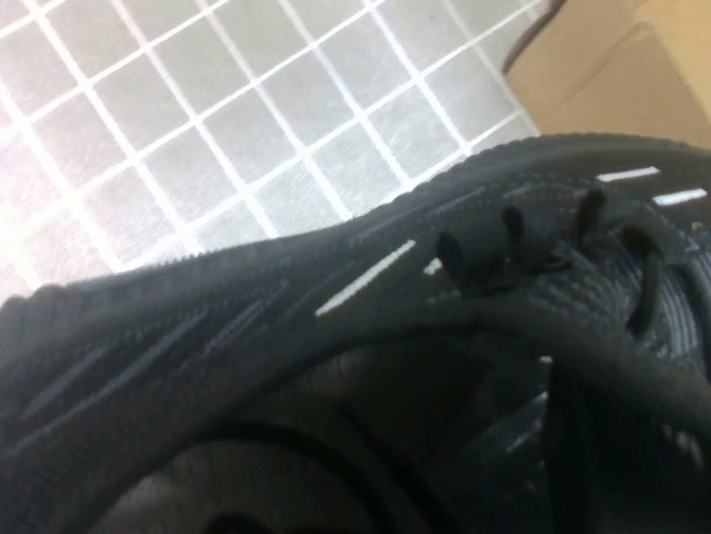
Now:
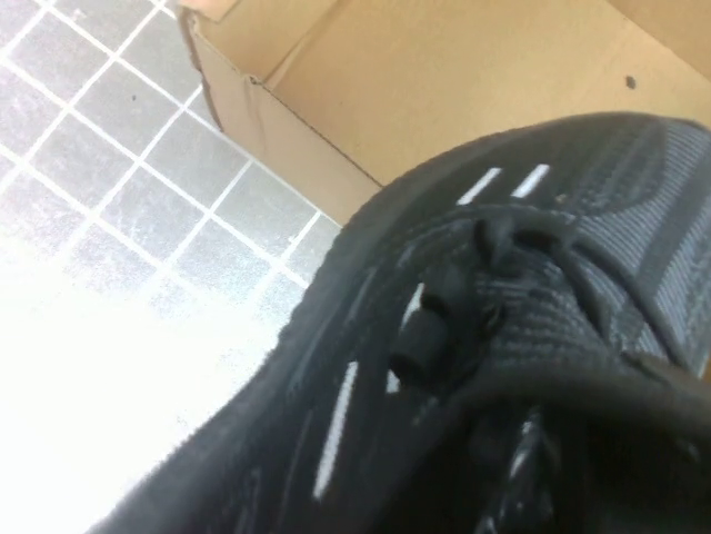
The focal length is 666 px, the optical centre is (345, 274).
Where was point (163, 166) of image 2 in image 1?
[437, 90]
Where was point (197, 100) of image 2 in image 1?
[490, 39]
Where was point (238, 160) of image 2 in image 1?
[507, 107]
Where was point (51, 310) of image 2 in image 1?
[298, 188]
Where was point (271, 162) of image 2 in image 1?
[549, 119]
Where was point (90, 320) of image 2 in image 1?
[329, 209]
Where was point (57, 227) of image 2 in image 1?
[326, 114]
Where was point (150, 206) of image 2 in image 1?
[414, 123]
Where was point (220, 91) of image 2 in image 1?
[569, 32]
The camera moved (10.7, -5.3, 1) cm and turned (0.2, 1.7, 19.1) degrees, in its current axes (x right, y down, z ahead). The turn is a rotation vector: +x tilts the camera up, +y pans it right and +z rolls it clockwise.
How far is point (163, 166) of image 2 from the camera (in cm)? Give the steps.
Match in image 1: (437, 90)
Lens distortion: small
Without the rotation = (437, 90) rotated by (-0.2, -1.7, -19.1) degrees = (353, 76)
Parallax in x = 353 − 163 = 190 px
Pixels from centre = 353 − 345 = 8 px
Depth = (focal length × move right − pixels from centre × move ahead) ÷ parallax = (666 × 10.7 − 8 × 1) ÷ 190 = (7126.2 − 8) ÷ 190 = 7118.2 ÷ 190 = 37.5 cm
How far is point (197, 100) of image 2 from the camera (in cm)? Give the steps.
Match in image 1: (490, 39)
Lens distortion: small
Without the rotation = (490, 39) rotated by (-0.2, -1.7, -19.1) degrees = (386, 11)
Parallax in x = 386 − 197 = 189 px
Pixels from centre = 386 − 345 = 41 px
Depth = (focal length × move right − pixels from centre × move ahead) ÷ parallax = (666 × 10.7 − 41 × 1) ÷ 189 = (7126.2 − 41) ÷ 189 = 7085.2 ÷ 189 = 37.5 cm
